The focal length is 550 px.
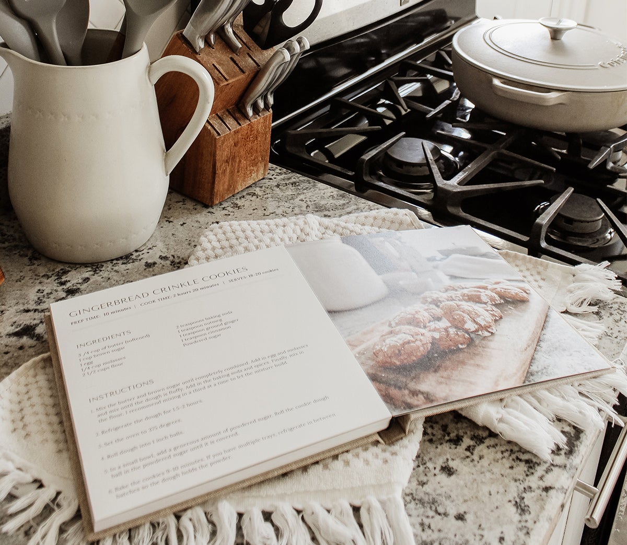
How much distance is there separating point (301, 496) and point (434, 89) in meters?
0.87

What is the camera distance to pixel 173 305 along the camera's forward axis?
46 centimetres

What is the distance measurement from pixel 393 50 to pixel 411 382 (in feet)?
2.84

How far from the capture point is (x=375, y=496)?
1.21 feet

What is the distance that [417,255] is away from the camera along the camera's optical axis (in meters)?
0.55

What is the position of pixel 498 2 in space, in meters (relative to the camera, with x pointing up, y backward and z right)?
(0.76, -1.57, 0.52)

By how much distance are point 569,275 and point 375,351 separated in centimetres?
25

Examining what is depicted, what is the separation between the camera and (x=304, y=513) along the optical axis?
1.19 ft

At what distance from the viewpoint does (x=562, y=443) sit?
0.42 m

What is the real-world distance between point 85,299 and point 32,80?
0.63ft

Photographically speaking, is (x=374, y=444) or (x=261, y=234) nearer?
(x=374, y=444)

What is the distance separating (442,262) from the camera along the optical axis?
0.54 m

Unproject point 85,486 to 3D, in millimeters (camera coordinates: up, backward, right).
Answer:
(-130, -338, -139)

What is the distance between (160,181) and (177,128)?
0.11 meters

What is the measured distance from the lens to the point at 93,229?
0.53m

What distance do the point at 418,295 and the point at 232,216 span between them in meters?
0.27

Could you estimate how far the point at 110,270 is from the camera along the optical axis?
22.3 inches

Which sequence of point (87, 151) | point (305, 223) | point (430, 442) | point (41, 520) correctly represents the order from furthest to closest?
point (305, 223), point (87, 151), point (430, 442), point (41, 520)

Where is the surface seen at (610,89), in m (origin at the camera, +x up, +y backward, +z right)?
(0.24, -0.74, 0.40)

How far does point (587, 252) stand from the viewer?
2.29ft

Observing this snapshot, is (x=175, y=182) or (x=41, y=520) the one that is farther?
(x=175, y=182)

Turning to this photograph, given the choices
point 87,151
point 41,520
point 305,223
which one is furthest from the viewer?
point 305,223

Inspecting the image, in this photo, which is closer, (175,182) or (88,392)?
(88,392)
